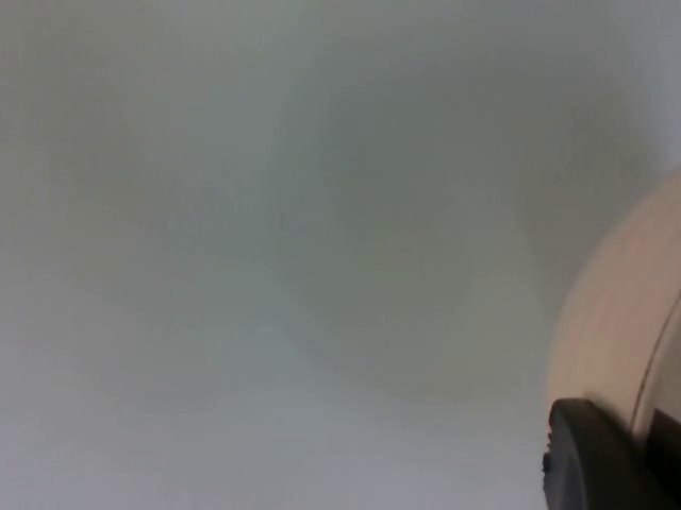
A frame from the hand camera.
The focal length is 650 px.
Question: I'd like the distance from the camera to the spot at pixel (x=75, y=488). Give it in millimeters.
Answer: 218 millimeters

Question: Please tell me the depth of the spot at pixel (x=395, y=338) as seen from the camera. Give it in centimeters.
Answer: 23.5 centimeters

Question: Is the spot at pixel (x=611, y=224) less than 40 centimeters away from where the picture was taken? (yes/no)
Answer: Yes

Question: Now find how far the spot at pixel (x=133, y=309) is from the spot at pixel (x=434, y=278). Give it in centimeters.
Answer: 10.5 centimeters

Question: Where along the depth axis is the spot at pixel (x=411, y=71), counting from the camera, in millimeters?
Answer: 231 millimeters

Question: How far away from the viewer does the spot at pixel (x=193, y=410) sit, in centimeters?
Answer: 22.4 centimeters

